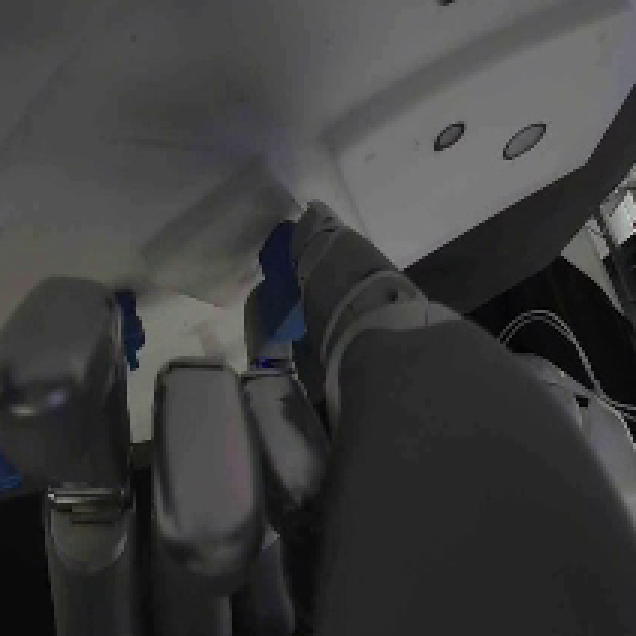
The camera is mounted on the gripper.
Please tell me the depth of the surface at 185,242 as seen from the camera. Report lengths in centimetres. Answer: Approximately 12.4 cm.
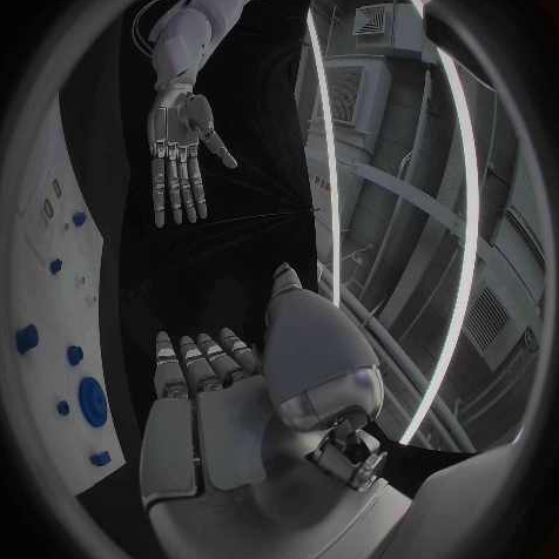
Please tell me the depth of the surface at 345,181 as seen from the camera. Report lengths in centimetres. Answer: Approximately 209.2 cm.
